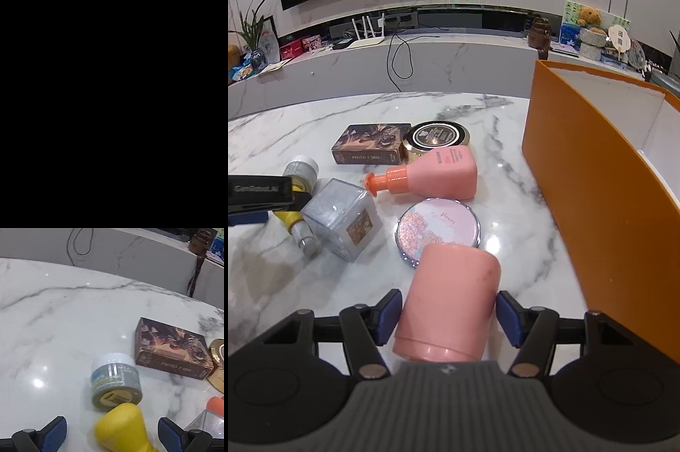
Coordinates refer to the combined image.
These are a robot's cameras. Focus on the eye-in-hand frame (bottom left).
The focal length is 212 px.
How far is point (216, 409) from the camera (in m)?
0.175
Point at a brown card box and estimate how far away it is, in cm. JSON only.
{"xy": [171, 352], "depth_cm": 21.4}
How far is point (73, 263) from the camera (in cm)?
116.8
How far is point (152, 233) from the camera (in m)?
1.117
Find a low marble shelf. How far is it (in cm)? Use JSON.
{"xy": [55, 239], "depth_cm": 104.8}
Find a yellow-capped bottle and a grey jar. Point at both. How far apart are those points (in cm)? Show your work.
Yellow-capped bottle: pixel (126, 439), depth ≈ 13.7 cm
Grey jar: pixel (116, 382), depth ≈ 15.8 cm
Offset across the image ≈ 3.8 cm
Depth offset = 15.8 - 13.7 = 2.1 cm
Distance = sqrt(offset across the image^2 + depth offset^2) = sqrt(3.8^2 + 2.1^2) = 4.3 cm
